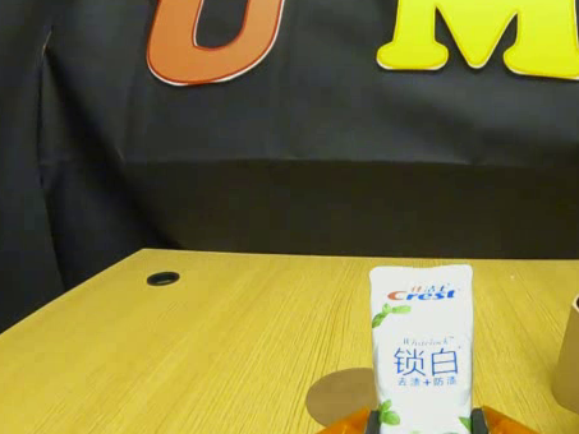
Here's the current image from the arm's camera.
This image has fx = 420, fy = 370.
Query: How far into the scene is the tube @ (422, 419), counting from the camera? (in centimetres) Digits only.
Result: 10.7
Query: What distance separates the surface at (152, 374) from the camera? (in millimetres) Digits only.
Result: 364
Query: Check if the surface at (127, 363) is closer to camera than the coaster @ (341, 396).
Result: no
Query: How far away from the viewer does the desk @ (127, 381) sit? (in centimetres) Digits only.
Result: 35.3
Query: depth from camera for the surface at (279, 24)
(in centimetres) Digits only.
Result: 62.3
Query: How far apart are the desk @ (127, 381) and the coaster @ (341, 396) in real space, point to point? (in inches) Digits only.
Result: 8.4
